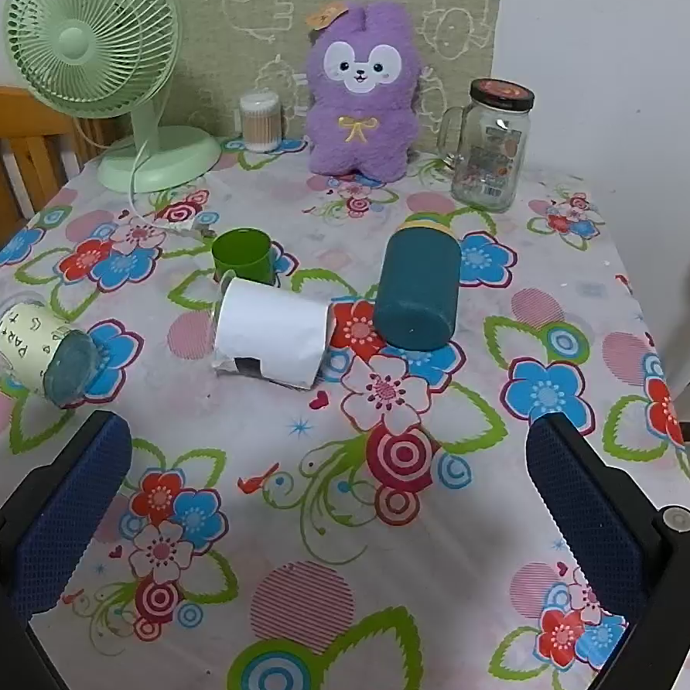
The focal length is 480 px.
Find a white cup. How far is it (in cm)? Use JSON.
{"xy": [274, 329], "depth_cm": 31.6}
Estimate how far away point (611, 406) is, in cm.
32.8
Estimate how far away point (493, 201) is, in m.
0.523
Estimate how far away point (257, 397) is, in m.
0.343
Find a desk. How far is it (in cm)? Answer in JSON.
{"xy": [332, 566], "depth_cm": 24.8}
